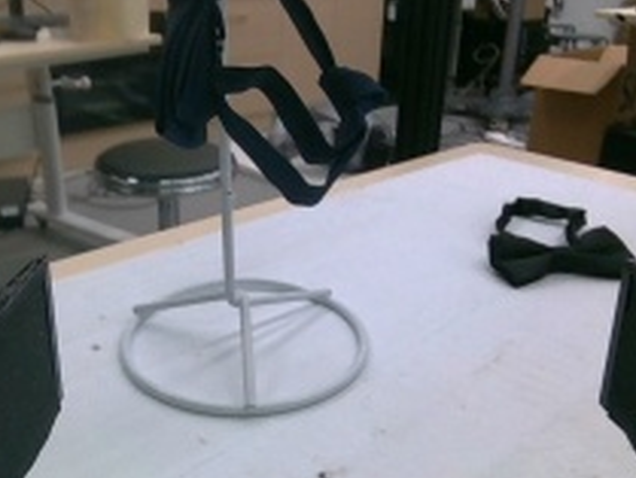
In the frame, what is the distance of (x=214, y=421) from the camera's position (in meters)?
0.306

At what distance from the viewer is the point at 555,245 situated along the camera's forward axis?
1.694 ft

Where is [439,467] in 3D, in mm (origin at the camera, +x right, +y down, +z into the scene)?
(52, 98, 286)

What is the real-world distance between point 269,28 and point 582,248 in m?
2.920

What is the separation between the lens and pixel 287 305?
0.413 m

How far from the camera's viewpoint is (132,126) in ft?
9.807

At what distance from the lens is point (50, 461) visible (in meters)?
0.276

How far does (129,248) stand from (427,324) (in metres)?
0.259

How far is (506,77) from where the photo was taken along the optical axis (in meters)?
3.589

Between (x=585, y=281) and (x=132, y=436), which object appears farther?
(x=585, y=281)

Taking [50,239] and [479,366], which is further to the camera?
[50,239]

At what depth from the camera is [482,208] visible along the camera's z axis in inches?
23.12

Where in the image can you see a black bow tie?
(549, 248)

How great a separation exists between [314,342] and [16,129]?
1860 mm

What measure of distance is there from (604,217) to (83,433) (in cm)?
46.1

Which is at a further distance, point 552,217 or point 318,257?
point 552,217

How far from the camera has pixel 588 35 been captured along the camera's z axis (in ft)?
13.573

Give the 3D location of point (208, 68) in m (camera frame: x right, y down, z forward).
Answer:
(-0.039, -0.059, 0.230)

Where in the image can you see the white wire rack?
[244,336]
